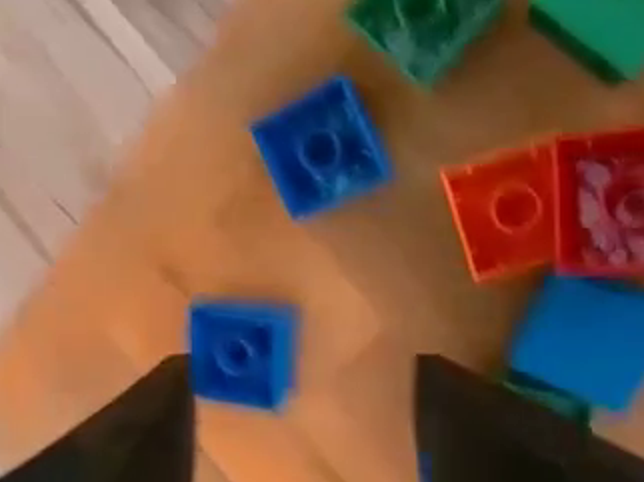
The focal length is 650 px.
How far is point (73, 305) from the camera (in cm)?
26.4
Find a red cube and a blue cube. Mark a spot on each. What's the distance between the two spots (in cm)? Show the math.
Red cube: at (637, 177), depth ≈ 15.7 cm
Blue cube: at (317, 139), depth ≈ 19.5 cm
Difference across the image ≈ 7.6 cm
Depth difference = 19.5 − 15.7 = 3.8 cm
Total distance = √(difference across the image² + depth difference²) = √(7.6² + 3.8²) = 8.5 cm
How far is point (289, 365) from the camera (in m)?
0.210
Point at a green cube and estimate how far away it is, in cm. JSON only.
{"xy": [429, 1], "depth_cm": 17.9}
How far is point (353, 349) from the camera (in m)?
0.223
